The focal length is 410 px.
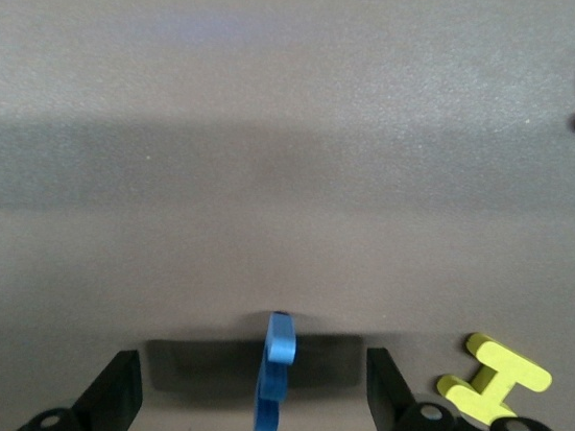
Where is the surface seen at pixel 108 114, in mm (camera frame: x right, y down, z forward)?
(-62, -35, 136)

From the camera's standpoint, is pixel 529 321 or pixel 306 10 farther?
pixel 529 321

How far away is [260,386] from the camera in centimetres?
13.8

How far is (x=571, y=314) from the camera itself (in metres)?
0.155

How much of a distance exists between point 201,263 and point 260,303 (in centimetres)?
2.6

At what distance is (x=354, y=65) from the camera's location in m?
0.135

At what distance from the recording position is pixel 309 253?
0.485 ft

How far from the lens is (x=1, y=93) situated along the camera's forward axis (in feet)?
0.440

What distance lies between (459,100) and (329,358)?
0.105m

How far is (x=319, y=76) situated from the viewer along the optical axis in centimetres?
13.6

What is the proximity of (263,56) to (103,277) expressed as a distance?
0.098m

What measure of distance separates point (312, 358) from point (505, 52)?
129 millimetres

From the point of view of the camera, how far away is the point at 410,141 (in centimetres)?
14.1

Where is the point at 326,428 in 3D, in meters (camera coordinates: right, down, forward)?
(0.015, 0.086, 0.163)

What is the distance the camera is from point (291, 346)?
132 mm

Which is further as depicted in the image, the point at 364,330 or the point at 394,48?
the point at 364,330

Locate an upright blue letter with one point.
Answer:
(274,374)
